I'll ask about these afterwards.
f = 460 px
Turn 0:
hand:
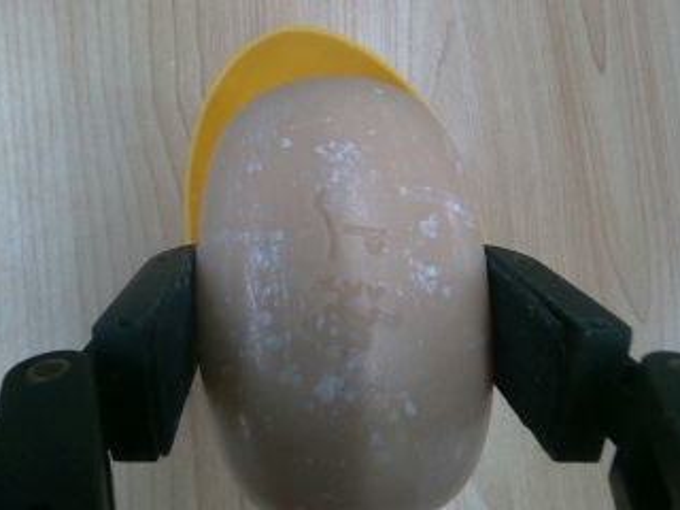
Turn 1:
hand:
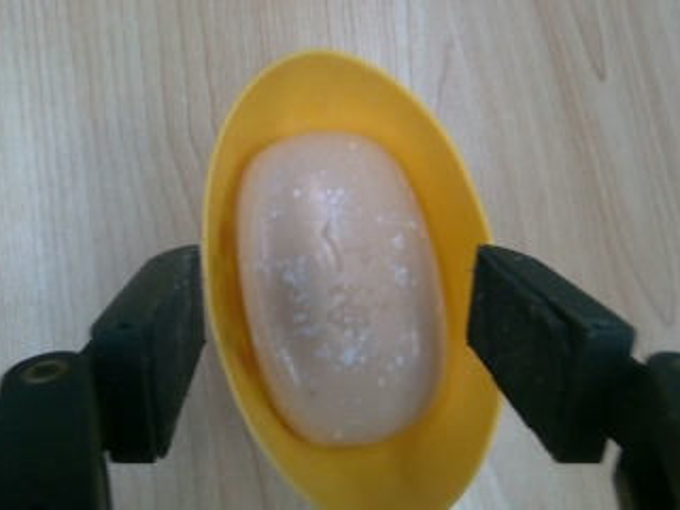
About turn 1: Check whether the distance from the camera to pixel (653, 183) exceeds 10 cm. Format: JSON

{"value": true}

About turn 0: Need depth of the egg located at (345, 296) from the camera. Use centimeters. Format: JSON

{"value_cm": 7.3}

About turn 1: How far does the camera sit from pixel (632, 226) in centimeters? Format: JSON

{"value_cm": 18.1}

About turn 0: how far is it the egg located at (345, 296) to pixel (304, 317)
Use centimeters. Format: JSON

{"value_cm": 0.7}

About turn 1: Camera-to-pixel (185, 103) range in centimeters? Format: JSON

{"value_cm": 17.9}

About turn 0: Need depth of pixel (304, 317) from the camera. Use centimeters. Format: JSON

{"value_cm": 7.2}

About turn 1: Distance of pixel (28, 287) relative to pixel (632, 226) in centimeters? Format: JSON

{"value_cm": 23.0}

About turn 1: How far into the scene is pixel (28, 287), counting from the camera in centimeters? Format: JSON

{"value_cm": 16.8}

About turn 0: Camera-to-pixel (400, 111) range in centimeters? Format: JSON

{"value_cm": 9.0}

